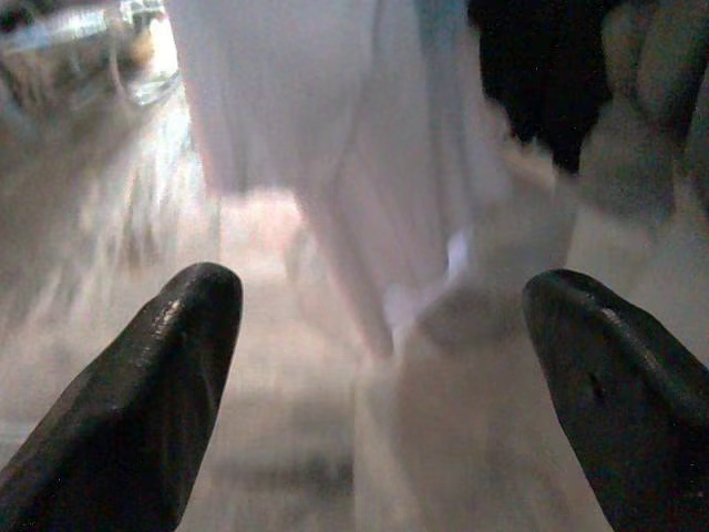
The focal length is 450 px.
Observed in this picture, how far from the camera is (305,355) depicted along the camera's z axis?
3.032 feet

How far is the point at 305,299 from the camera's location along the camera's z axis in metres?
1.013

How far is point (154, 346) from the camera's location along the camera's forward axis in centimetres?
6.5

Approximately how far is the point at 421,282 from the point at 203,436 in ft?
2.372

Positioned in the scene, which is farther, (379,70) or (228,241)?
(228,241)

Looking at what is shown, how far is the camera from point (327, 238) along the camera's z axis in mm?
559

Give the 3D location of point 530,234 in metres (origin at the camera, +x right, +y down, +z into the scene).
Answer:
(0.369, -0.065, 0.968)

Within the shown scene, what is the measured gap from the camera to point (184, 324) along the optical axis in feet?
0.235

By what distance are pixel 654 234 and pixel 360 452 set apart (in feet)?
2.340

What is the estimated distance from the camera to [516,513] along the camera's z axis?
2.193 feet

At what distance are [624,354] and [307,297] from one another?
3.162ft

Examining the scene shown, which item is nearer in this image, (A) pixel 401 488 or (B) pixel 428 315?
(A) pixel 401 488

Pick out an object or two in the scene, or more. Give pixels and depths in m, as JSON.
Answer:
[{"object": "floor", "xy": [277, 443], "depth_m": 0.822}]

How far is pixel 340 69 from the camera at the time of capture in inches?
18.81

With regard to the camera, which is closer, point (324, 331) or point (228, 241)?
point (324, 331)

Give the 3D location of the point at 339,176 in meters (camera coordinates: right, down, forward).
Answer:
(-0.022, -0.102, 0.525)

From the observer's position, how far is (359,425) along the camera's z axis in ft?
2.671
